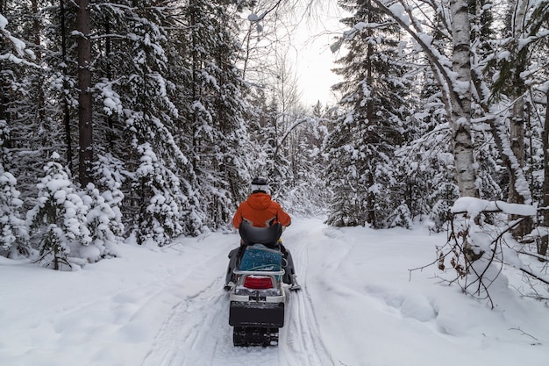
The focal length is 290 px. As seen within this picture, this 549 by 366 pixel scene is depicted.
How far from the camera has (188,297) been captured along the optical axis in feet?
17.2

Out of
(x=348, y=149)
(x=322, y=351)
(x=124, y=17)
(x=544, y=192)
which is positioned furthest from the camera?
(x=348, y=149)

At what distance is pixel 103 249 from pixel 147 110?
4.54 metres

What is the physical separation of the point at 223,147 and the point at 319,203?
24.8 meters

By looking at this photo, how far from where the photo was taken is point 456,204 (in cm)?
380

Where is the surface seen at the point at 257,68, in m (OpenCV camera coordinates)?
(-0.90, -6.06, 15.55)

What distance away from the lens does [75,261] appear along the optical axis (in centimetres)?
557

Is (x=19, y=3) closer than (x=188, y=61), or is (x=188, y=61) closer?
(x=19, y=3)

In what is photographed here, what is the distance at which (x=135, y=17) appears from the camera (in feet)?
27.9

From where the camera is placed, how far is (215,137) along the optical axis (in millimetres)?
12984

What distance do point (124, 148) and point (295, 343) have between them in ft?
27.3

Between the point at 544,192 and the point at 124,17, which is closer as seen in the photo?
the point at 544,192

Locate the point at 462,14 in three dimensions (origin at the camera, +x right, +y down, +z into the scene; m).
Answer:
(2.71, -2.43, 4.25)

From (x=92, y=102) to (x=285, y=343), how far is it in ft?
25.2

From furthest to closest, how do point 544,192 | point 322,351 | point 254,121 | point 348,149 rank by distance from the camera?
point 254,121 → point 348,149 → point 544,192 → point 322,351

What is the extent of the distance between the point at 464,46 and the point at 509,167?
2.49 meters

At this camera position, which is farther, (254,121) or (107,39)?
(254,121)

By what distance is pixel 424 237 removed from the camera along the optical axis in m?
9.54

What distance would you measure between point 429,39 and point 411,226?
10134 mm

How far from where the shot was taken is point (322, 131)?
53.0 ft

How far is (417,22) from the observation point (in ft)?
15.3

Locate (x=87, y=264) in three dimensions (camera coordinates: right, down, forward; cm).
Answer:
(-366, 159, 576)

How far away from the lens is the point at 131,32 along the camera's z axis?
8.70 m
